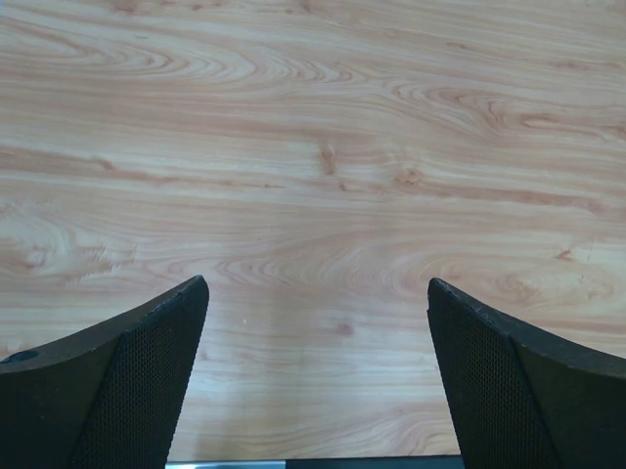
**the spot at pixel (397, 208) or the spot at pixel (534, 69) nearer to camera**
The spot at pixel (397, 208)

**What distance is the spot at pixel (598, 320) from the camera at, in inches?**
~16.3 in

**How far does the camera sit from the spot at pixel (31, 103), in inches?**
~13.7 in

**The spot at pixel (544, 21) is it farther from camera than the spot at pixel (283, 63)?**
Yes

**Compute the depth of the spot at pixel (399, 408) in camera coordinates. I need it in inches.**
~14.3 in

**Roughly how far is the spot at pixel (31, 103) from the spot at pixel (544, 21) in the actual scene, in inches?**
~22.7 in

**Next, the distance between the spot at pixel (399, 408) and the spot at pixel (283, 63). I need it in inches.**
~14.4 in

